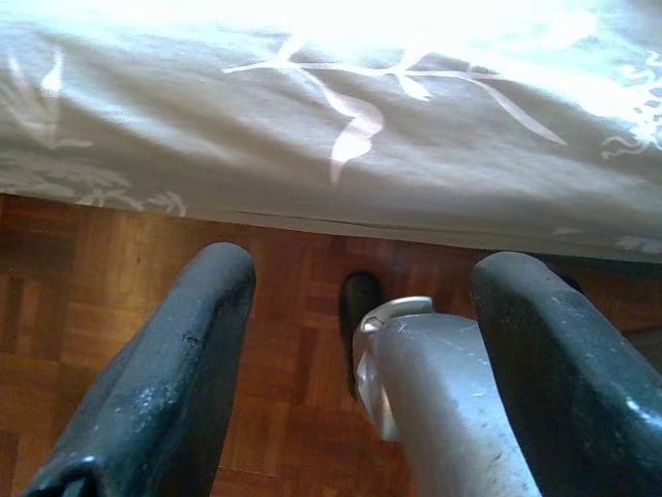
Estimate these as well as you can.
Q1. How far does the camera sit from the bed seen at x=332, y=135?
A: 20.4 cm
B: 10.9 cm
A1. A: 20.4 cm

Q2. The surface at x=230, y=76 or the surface at x=49, y=140, farther from camera?
A: the surface at x=49, y=140
B: the surface at x=230, y=76
A2. A: the surface at x=49, y=140

Q3. Range to the surface at x=200, y=285?
A: 0.8 cm
B: 1.8 cm
C: 7.7 cm
D: 3.7 cm
A3. C: 7.7 cm

Q4. Identify whichever of the surface at x=595, y=421 and the surface at x=613, y=139 lies farther from the camera.
A: the surface at x=595, y=421
B: the surface at x=613, y=139
A4. B: the surface at x=613, y=139

Q5. How much distance separates the camera from the surface at x=161, y=85?
A: 8.9 cm
B: 19.8 cm
C: 13.3 cm
D: 29.5 cm
A5. B: 19.8 cm

Q6. What's the distance from my viewpoint to the surface at x=202, y=345?
A: 6.4 cm
B: 13.9 cm
A6. A: 6.4 cm

